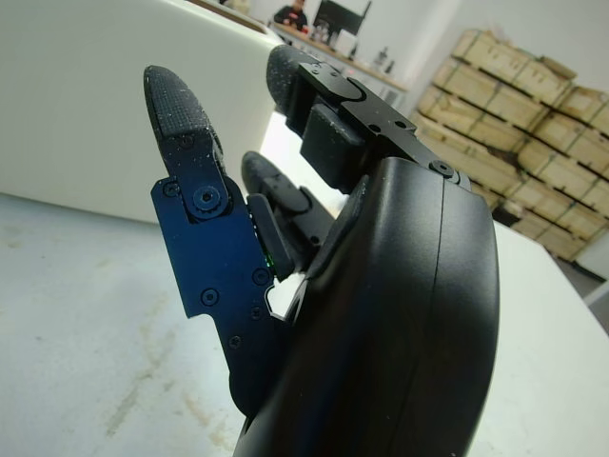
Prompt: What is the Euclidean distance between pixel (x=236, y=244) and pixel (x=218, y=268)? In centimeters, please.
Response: 0.8 cm.

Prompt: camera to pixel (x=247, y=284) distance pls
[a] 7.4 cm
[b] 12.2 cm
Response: [a]

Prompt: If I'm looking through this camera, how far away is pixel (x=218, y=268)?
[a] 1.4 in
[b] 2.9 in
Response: [b]

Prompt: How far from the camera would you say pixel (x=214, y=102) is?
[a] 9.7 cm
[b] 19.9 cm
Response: [b]

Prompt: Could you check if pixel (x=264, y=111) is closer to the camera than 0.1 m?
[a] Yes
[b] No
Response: [b]

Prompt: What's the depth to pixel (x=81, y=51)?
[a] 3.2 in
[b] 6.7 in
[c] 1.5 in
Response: [b]

